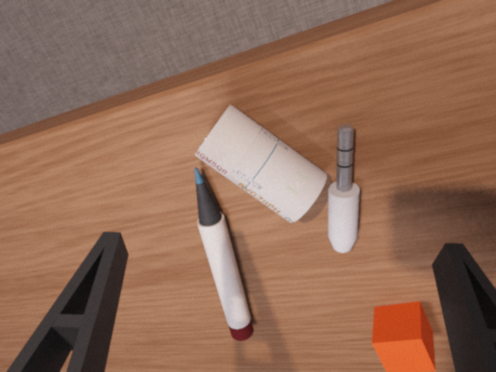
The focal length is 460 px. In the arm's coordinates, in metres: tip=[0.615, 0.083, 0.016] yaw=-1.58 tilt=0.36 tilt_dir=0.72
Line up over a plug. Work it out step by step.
Plug: at (343, 195)
Going straight down, the gripper lands at: (321, 122)
Gap right in the image ≈ 0.013 m
Gap up in the image ≈ -0.027 m
Image right, in the arm's axes = (cos(yaw), sin(yaw)) = (cos(-1.58), sin(-1.58)) = (-0.009, -1.000)
Image up, in the arm's axes = (-sin(yaw), cos(yaw)) = (1.000, -0.009)
Move = gap right × image right + gap up × image up = 0.013 × (-0.009, -1.000) + (-0.027) × (1.000, -0.009) = (-0.027, -0.013) m
Goal = tip + move = (0.615, 0.083) + (-0.027, -0.013) = (0.588, 0.070) m
Length of the move = √((-0.027)² + (-0.013)²) = 0.030 m
Lined up before the move (within 0.02 m)? 0.030 ≥ 0.02, so no
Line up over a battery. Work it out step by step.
Battery: at (262, 164)
Going straight down, the gripper lands at: (321, 122)
Gap right in the image ≈ -0.019 m
Gap up in the image ≈ -0.010 m
Image right, in the arm's axes = (cos(yaw), sin(yaw)) = (cos(-1.58), sin(-1.58)) = (-0.009, -1.000)
Image up, in the arm's axes = (-sin(yaw), cos(yaw)) = (1.000, -0.009)
Move = gap right × image right + gap up × image up = -0.019 × (-0.009, -1.000) + (-0.010) × (1.000, -0.009) = (-0.010, 0.019) m
Goal = tip + move = (0.615, 0.083) + (-0.010, 0.019) = (0.605, 0.102) m
Length of the move = √((-0.010)² + 0.019²) = 0.021 m
Lined up before the move (within 0.02 m)? 0.021 ≥ 0.02, so no
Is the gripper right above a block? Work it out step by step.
Block: at (404, 338)
Going straight down, the gripper lands at: (321, 122)
Gap right in the image ≈ 0.052 m
Gap up in the image ≈ -0.094 m
Image right, in the arm's axes = (cos(yaw), sin(yaw)) = (cos(-1.58), sin(-1.58)) = (-0.009, -1.000)
Image up, in the arm's axes = (-sin(yaw), cos(yaw)) = (1.000, -0.009)
Move = gap right × image right + gap up × image up = 0.052 × (-0.009, -1.000) + (-0.094) × (1.000, -0.009) = (-0.094, -0.051) m
Goal = tip + move = (0.615, 0.083) + (-0.094, -0.051) = (0.521, 0.032) m
Length of the move = √((-0.094)² + (-0.051)²) = 0.107 m
Lined up (within 0.02 m)? 0.107 ≥ 0.02, so no
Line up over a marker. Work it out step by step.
Marker: at (222, 262)
Going straight down, the gripper lands at: (321, 122)
Gap right in the image ≈ -0.040 m
Gap up in the image ≈ -0.079 m
Image right, in the arm's axes = (cos(yaw), sin(yaw)) = (cos(-1.58), sin(-1.58)) = (-0.009, -1.000)
Image up, in the arm's axes = (-sin(yaw), cos(yaw)) = (1.000, -0.009)
Move = gap right × image right + gap up × image up = -0.040 × (-0.009, -1.000) + (-0.079) × (1.000, -0.009) = (-0.079, 0.041) m
Goal = tip + move = (0.615, 0.083) + (-0.079, 0.041) = (0.536, 0.124) m
Length of the move = √((-0.079)² + 0.041²) = 0.089 m
Lined up before the move (within 0.02 m)? 0.089 ≥ 0.02, so no
